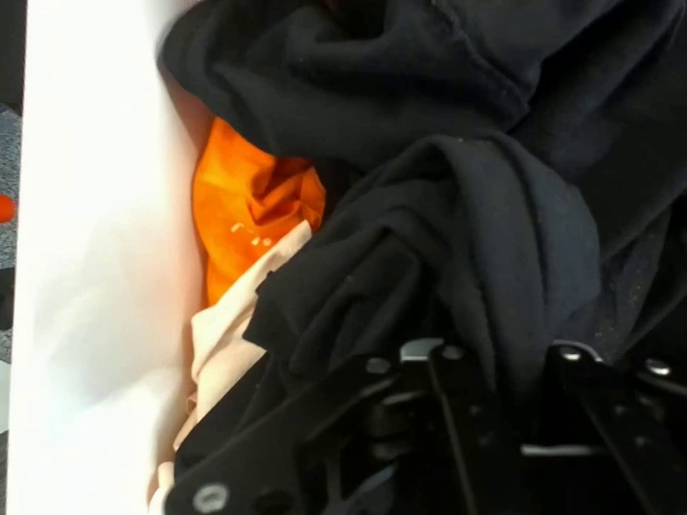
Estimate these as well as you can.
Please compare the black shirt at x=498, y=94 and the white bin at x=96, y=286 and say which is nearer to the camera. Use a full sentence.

The nearer to the camera, of the black shirt at x=498, y=94 and the white bin at x=96, y=286, is the black shirt.

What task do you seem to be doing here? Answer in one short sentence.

I seem to be picking up a piece of clothing from, or placing it into, a white container of clothes.

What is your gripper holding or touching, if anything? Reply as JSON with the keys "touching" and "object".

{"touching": true, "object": "dark cloth"}

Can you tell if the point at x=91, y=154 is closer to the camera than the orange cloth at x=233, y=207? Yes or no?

Yes.

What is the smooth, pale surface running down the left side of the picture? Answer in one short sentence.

It is the white side of the container.

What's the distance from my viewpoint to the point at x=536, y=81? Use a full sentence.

By my estimate, the point at x=536, y=81 is 5.4 in from the camera.

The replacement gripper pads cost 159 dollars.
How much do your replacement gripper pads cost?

159 dollars

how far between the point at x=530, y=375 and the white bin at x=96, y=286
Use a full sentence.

The straight-line distance between the point at x=530, y=375 and the white bin at x=96, y=286 is 7.2 in.

